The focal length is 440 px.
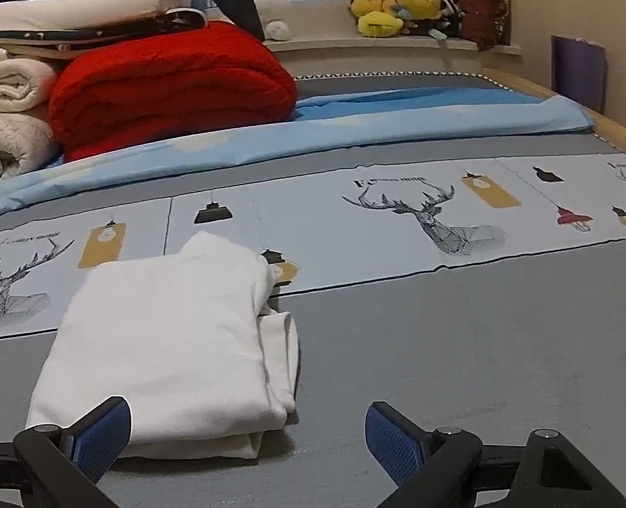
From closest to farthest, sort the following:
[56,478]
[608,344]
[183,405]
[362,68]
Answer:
1. [56,478]
2. [183,405]
3. [608,344]
4. [362,68]

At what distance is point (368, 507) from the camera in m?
0.267

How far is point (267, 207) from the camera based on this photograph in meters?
0.664

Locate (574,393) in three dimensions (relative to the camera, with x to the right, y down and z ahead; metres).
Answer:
(0.245, 0.118, 0.337)

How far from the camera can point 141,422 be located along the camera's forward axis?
0.278m

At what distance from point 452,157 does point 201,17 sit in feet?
2.187

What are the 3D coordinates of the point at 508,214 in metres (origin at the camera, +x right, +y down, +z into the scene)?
(0.297, -0.065, 0.619)

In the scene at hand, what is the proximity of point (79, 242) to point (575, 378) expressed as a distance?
67.2 cm

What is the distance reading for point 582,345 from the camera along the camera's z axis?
388mm

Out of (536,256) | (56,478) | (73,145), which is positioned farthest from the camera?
(73,145)

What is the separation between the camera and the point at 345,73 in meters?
1.441

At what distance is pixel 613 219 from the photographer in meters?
0.610

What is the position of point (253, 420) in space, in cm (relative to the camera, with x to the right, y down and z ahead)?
(-4.0, 11.4, 28.5)

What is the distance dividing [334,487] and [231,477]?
7.6 centimetres

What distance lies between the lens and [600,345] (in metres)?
0.385

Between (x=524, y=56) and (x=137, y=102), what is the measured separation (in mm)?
1413

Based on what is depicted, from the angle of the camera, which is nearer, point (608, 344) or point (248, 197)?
point (608, 344)

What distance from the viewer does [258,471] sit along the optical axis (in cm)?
29.4

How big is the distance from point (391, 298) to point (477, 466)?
0.391m

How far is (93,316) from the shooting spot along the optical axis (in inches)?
15.21

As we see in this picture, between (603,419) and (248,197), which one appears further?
(248,197)

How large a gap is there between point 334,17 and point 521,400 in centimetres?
210.1
